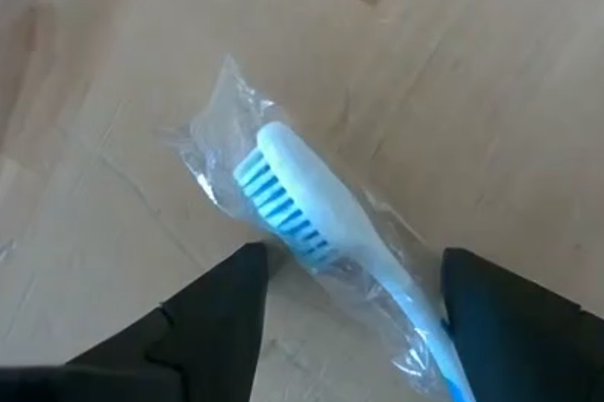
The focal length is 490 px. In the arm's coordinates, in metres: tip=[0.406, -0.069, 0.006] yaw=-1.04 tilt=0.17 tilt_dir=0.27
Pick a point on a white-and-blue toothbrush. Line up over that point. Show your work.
White-and-blue toothbrush: at (314, 214)
Where the gripper would land: (354, 267)
Offset right in the picture ≈ -0.010 m
Offset up in the picture ≈ 0.015 m
Picture right, in the arm's axes = (cos(yaw), sin(yaw)) = (cos(-1.04), sin(-1.04)) = (0.506, -0.862)
Picture up, in the arm's axes = (-sin(yaw), cos(yaw)) = (0.862, 0.506)
Move = offset right · picture right + offset up · picture up = -0.010 · (0.506, -0.862) + 0.015 · (0.862, 0.506) = (0.008, 0.016) m
Goal = tip + move = (0.406, -0.069) + (0.008, 0.016) = (0.414, -0.053) m
Length of the move = √(0.008² + 0.016²) = 0.018 m
Lined up to begin with (within 0.02 m)? 0.018 < 0.02, so yes
